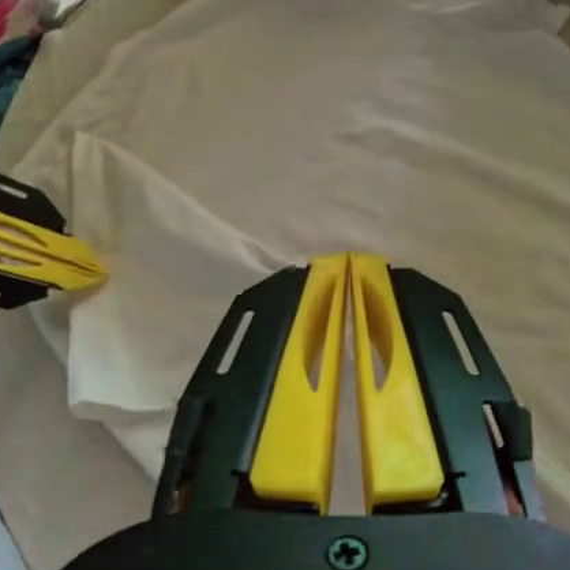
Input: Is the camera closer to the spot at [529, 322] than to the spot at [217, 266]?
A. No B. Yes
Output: B.
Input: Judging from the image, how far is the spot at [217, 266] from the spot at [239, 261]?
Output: 0.7 in
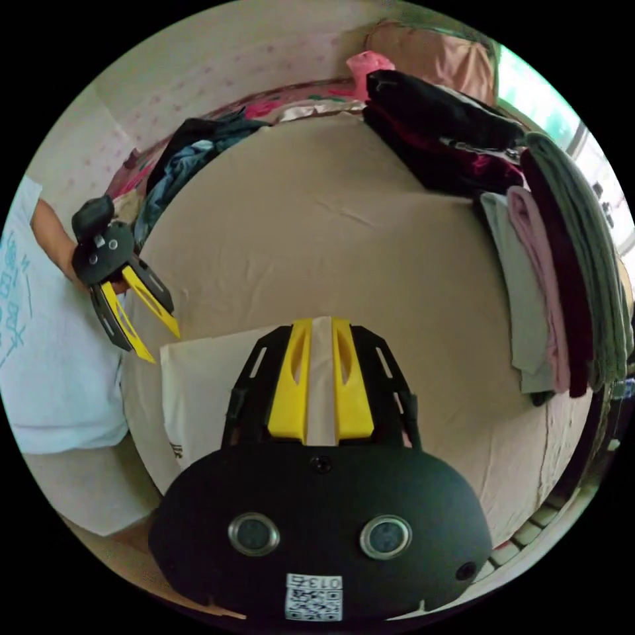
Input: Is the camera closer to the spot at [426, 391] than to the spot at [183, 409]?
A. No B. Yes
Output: B.
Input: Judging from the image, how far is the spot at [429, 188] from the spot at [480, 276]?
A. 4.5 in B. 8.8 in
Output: B.
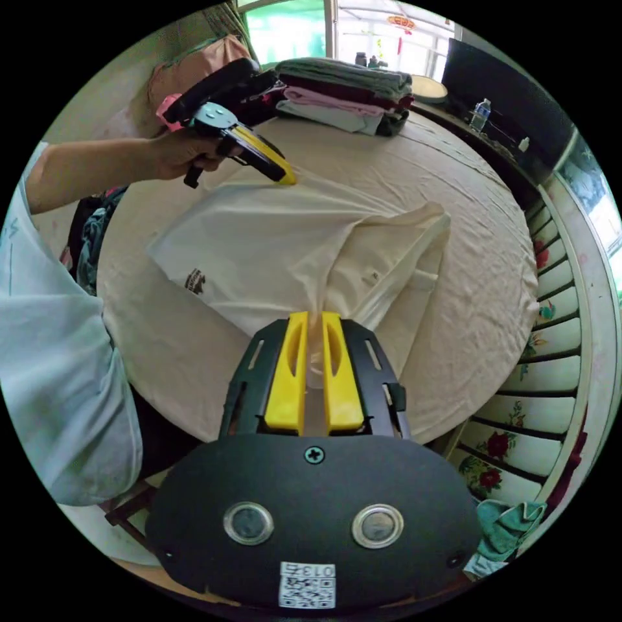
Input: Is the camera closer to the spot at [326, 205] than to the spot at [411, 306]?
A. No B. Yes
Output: A.
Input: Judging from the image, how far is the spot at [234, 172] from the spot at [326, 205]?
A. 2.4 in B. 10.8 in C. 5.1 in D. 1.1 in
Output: B.
